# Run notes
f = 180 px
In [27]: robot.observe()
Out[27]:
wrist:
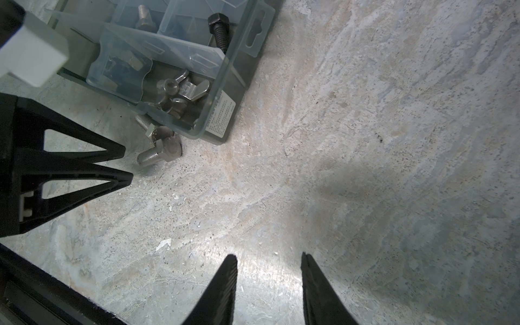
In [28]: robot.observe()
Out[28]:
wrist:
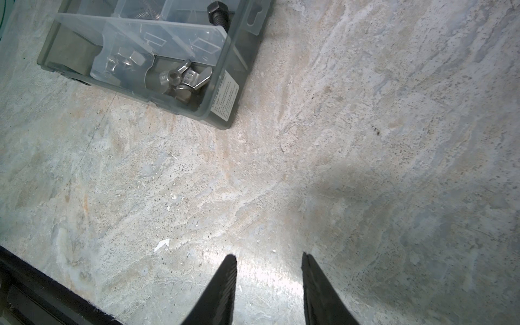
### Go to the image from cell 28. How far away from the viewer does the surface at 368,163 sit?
Around 14.4 centimetres.

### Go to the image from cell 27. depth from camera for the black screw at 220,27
Around 19.3 centimetres.

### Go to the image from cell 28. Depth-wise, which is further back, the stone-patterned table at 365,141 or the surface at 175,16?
The surface at 175,16.

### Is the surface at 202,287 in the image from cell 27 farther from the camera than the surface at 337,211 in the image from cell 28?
Yes.

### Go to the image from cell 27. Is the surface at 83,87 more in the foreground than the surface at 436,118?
No.

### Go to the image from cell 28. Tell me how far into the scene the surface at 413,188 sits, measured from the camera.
Around 13.2 centimetres.

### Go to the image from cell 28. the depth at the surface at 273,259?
Around 15.5 centimetres.

